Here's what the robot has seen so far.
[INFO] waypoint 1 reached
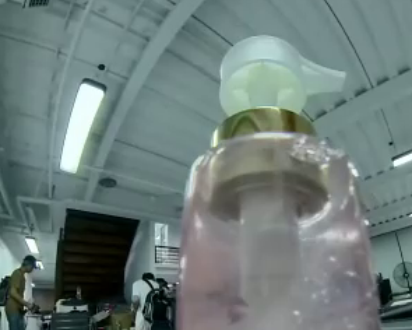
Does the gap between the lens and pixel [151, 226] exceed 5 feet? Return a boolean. true
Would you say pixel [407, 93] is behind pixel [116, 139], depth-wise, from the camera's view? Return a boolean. false
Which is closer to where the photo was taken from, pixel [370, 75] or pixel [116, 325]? I'd say pixel [370, 75].
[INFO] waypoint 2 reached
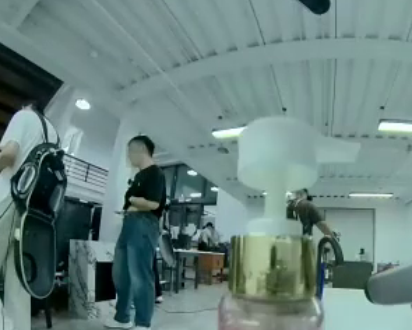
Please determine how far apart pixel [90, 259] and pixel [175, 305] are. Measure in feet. Around 4.2 feet.
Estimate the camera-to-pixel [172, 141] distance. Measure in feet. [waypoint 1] 8.1 feet from the camera.
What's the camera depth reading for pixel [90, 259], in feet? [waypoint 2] Pixel [90, 259] sits about 6.4 feet away.
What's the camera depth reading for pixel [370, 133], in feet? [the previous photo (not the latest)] Somewhere near 7.1 feet.
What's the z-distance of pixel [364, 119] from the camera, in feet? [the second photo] That's 8.7 feet.
